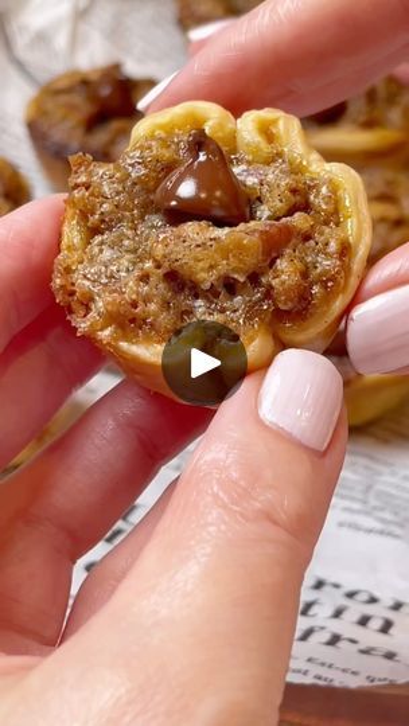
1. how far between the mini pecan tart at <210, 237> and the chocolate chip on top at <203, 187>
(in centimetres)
0.7 cm
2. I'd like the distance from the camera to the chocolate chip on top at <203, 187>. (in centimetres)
21.6 cm
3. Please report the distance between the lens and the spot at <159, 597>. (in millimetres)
183 mm
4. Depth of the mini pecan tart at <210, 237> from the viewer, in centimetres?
21.6 cm
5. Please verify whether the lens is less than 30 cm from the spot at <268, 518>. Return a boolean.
true
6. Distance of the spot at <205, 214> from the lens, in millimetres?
219 mm
